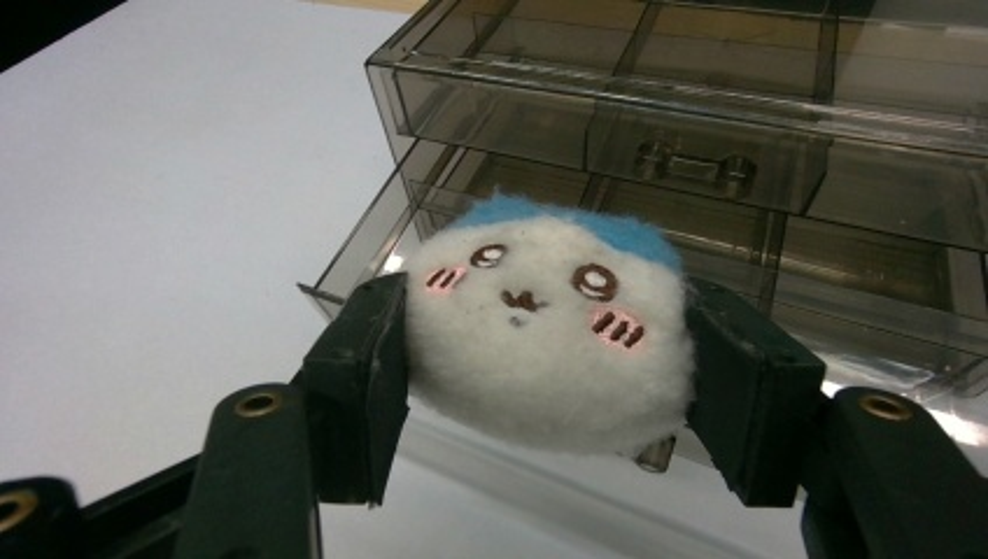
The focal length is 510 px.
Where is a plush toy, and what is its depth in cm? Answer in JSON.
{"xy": [551, 345], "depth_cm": 8.4}
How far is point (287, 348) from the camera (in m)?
0.234
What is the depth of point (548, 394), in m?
0.082
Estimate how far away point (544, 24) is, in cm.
24.2
